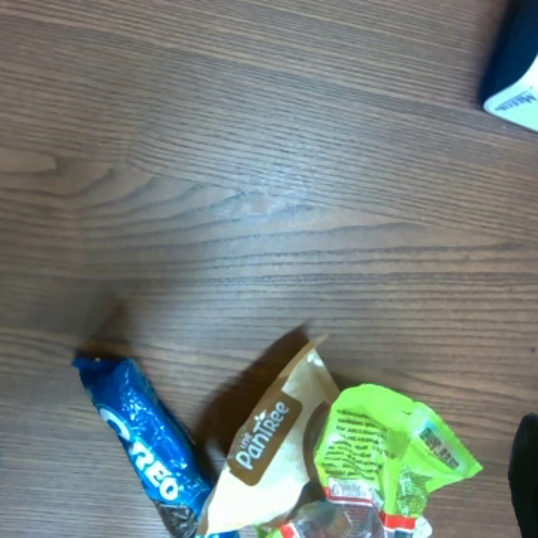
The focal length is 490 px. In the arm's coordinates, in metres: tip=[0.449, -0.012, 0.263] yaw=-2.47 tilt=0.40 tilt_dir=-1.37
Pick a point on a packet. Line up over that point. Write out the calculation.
Packet: pixel (266, 475)
Spot straight below the gripper: (175, 279)
Offset right in the picture ≈ 0.060 m
Offset up in the picture ≈ -0.131 m
Picture right, in the arm's axes = (cos(yaw), sin(yaw)) = (cos(-2.47), sin(-2.47)) = (-0.783, -0.622)
Picture up, in the arm's axes = (-sin(yaw), cos(yaw)) = (0.622, -0.783)
Move = offset right × picture right + offset up × picture up = 0.060 × (-0.783, -0.622) + (-0.131) × (0.622, -0.783) = (-0.128, 0.065) m
Goal = tip + move = (0.449, -0.012) + (-0.128, 0.065) = (0.321, 0.053) m
Length of the move = √((-0.128)² + 0.065²) = 0.144 m
Lined up before the move (within 0.02 m)? 0.144 ≥ 0.02, so no
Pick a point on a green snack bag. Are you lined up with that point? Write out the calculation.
Green snack bag: pixel (392, 455)
Spot straight below the gripper: (175, 279)
Offset right in the picture ≈ 0.134 m
Offset up in the picture ≈ -0.105 m
Picture right, in the arm's axes = (cos(yaw), sin(yaw)) = (cos(-2.47), sin(-2.47)) = (-0.783, -0.622)
Picture up, in the arm's axes = (-sin(yaw), cos(yaw)) = (0.622, -0.783)
Move = offset right × picture right + offset up × picture up = 0.134 × (-0.783, -0.622) + (-0.105) × (0.622, -0.783) = (-0.170, -0.001) m
Goal = tip + move = (0.449, -0.012) + (-0.170, -0.001) = (0.279, -0.013) m
Length of the move = √((-0.170)² + (-0.001)²) = 0.170 m
Lined up (within 0.02 m)? 0.170 ≥ 0.02, so no
